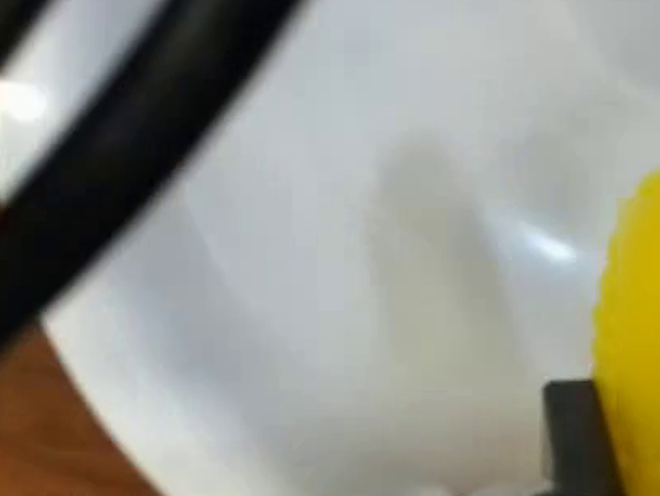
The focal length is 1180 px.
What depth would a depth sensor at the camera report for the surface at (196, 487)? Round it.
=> ~16 centimeters
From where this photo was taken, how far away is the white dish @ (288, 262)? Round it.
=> ~18 centimeters
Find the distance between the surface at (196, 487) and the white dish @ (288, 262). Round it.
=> ~4 centimeters
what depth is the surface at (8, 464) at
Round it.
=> ~27 centimeters
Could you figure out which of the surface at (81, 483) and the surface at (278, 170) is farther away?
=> the surface at (81, 483)
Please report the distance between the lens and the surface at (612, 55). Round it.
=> ~20 centimeters
